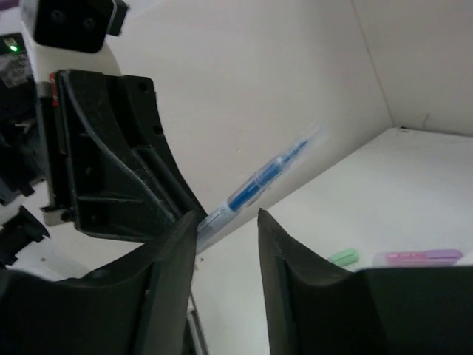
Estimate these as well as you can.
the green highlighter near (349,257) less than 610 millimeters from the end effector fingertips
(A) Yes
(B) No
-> A
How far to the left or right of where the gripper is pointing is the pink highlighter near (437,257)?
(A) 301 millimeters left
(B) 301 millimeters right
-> B
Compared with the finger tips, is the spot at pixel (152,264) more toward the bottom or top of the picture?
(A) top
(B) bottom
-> B
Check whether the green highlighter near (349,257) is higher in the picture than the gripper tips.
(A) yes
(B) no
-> B
